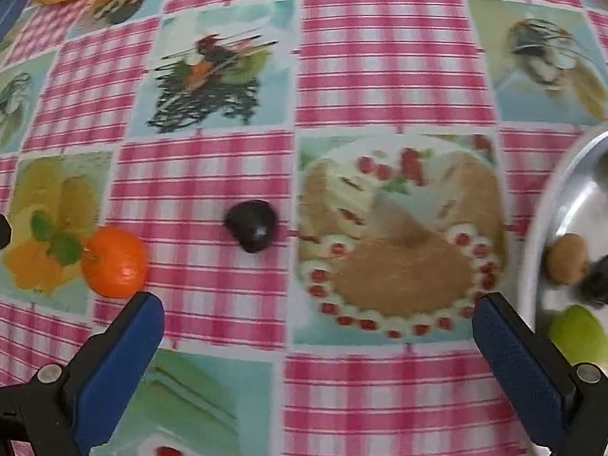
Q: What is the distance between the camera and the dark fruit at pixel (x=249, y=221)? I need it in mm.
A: 172
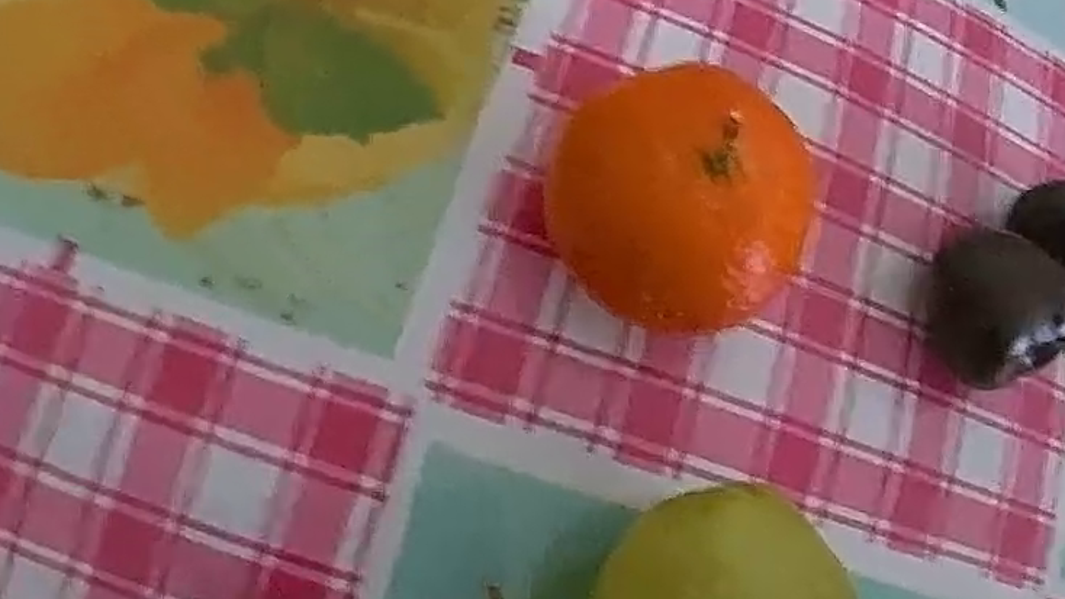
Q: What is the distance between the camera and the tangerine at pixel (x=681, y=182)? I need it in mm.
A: 113
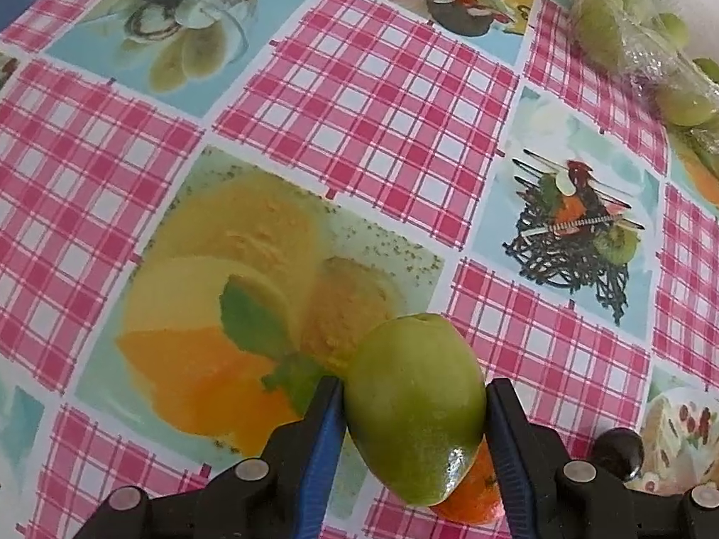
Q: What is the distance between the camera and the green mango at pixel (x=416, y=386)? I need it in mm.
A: 101
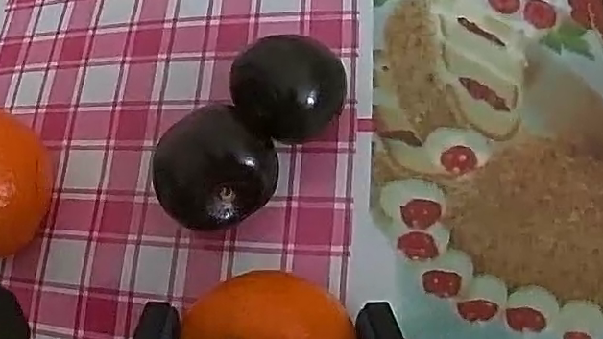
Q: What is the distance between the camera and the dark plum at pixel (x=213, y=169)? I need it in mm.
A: 125
